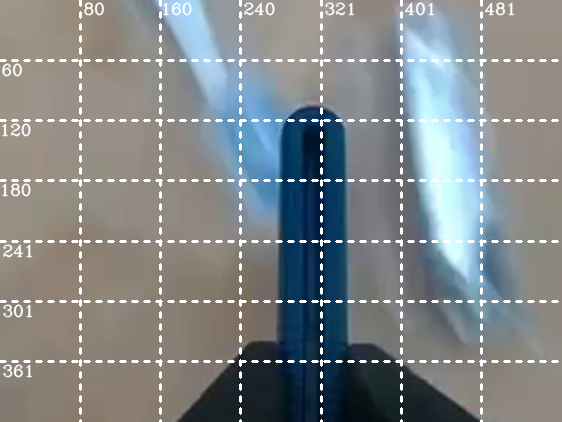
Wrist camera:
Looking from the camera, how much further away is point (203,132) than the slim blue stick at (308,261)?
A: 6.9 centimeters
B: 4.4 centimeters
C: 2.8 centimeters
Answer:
A
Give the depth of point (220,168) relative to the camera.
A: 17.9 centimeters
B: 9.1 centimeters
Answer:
A
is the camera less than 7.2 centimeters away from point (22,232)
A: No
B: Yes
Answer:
A
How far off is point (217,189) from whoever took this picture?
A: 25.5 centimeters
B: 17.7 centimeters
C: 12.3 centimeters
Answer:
B
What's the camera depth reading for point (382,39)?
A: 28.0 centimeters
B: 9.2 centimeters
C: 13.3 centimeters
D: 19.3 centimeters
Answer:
D
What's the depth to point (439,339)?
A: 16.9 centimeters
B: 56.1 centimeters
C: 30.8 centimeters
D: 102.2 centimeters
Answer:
A
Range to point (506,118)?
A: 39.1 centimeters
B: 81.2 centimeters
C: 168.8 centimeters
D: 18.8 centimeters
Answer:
D
